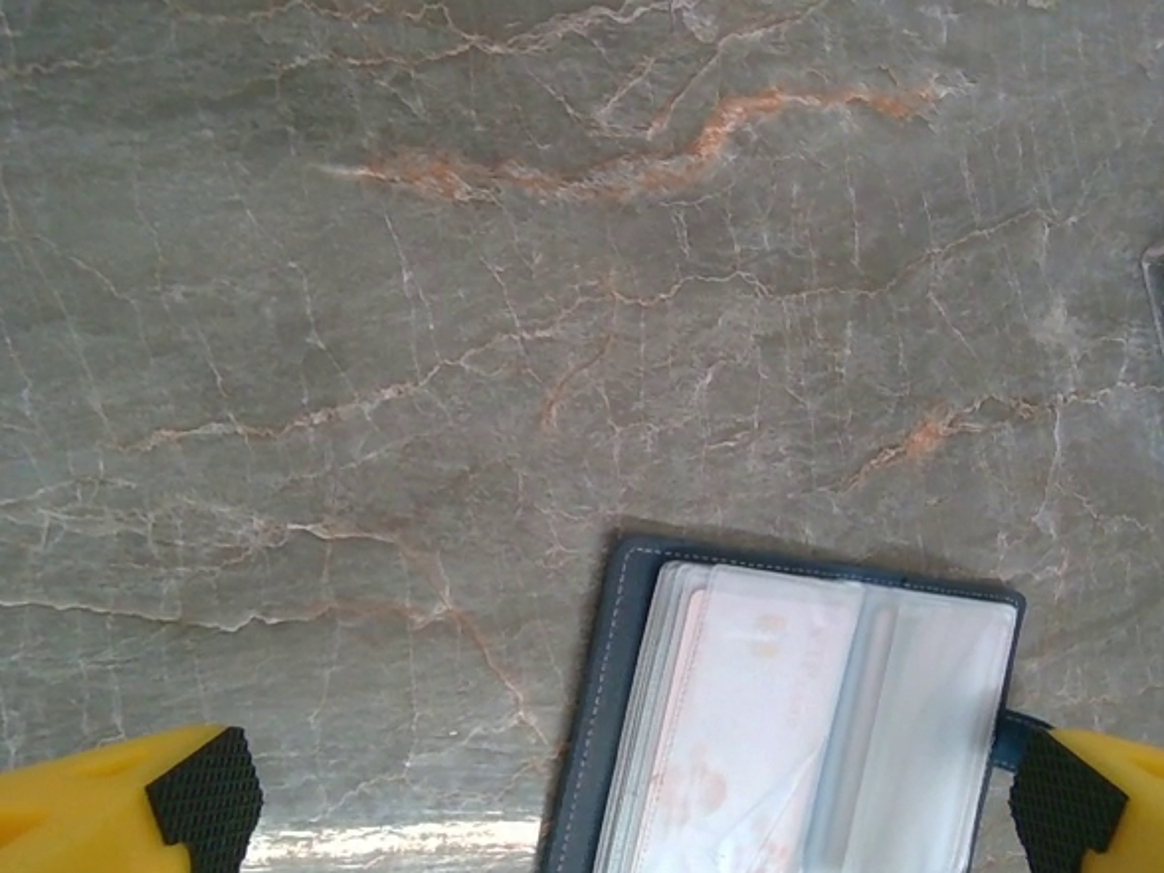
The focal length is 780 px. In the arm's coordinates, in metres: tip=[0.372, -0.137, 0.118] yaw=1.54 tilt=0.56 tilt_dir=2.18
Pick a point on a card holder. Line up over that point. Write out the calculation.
Card holder: pixel (614, 717)
Spot straight below the gripper: (439, 574)
Offset right in the picture ≈ 0.042 m
Offset up in the picture ≈ -0.044 m
Picture right, in the arm's axes = (cos(yaw), sin(yaw)) = (cos(1.54), sin(1.54)) = (0.031, 1.000)
Picture up, in the arm's axes = (-sin(yaw), cos(yaw)) = (-1.000, 0.031)
Move = offset right × picture right + offset up × picture up = 0.042 × (0.031, 1.000) + (-0.044) × (-1.000, 0.031) = (0.045, 0.041) m
New position = tip + move = (0.372, -0.137) + (0.045, 0.041) = (0.417, -0.096) m
Length of the move = √(0.045² + 0.041²) = 0.061 m
Lined up before moving (within 0.02 m)? 0.061 ≥ 0.02, so no
